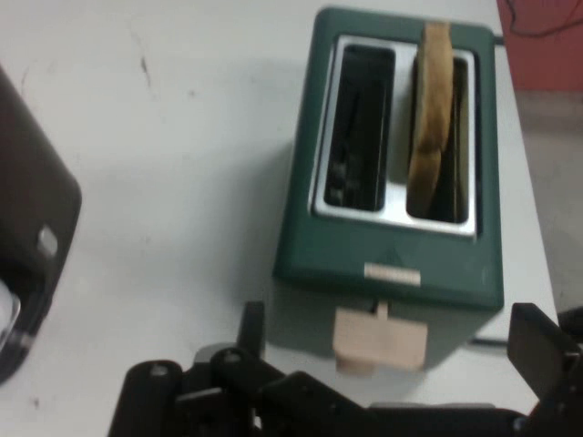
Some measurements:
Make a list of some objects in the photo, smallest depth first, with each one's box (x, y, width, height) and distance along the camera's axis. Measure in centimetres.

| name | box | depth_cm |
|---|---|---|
| bread slice | [407, 23, 47, 195] | 29.9 |
| green toaster | [274, 8, 230, 335] | 31.1 |

